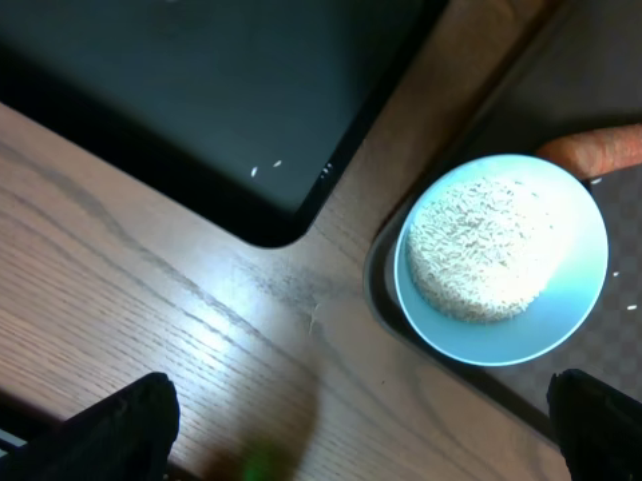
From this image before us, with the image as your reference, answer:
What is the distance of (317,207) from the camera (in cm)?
27.3

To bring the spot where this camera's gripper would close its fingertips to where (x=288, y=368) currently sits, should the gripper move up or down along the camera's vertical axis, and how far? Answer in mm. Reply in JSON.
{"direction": "down", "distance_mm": 53}

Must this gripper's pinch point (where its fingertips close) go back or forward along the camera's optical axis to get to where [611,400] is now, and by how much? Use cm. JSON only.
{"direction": "back", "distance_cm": 2.4}

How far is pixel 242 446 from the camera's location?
1.028 feet

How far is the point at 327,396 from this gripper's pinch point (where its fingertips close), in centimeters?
22.2

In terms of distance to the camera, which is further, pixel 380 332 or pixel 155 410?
pixel 380 332

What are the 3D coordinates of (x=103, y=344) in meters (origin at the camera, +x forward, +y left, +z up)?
(0.300, 0.143, -0.069)

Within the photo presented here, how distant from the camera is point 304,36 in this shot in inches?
9.99

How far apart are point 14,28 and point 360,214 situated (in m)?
0.225

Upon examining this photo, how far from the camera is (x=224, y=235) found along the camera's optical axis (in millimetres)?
282

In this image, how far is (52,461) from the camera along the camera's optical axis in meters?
0.064

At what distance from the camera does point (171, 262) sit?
11.30 inches

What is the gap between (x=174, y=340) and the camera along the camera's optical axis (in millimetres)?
298

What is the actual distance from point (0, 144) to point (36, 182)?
0.028m

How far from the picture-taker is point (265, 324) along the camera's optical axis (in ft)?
0.965

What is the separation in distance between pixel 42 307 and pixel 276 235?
6.31 inches

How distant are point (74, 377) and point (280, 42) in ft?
0.841

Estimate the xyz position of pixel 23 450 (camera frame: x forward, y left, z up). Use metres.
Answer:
(0.066, 0.043, -0.030)

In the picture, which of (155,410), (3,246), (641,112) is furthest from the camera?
(3,246)

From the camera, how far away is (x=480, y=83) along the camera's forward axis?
10.12 inches

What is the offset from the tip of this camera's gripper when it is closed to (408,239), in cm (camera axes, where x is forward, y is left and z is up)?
(17.5, -4.7, 3.4)

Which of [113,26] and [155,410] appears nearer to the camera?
[155,410]

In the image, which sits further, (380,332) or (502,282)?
(380,332)

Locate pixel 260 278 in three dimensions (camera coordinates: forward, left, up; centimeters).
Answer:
(28.8, 3.9, -2.5)

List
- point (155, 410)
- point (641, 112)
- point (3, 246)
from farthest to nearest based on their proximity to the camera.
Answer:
1. point (3, 246)
2. point (641, 112)
3. point (155, 410)

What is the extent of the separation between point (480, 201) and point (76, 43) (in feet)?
0.833

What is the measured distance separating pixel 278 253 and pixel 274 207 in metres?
0.030
